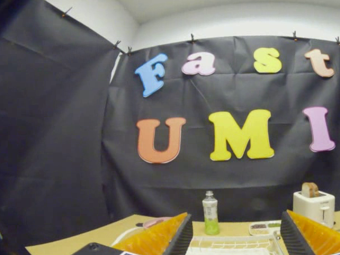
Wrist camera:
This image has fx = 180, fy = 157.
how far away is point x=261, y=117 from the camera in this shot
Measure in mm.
That's 923 millimetres.

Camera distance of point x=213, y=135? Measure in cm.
The depth is 98.6 centimetres.

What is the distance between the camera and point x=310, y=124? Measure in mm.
Maybe 800 millimetres.

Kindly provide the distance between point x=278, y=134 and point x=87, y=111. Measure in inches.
It comes to 44.9 inches.

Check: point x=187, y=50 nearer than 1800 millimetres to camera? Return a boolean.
true

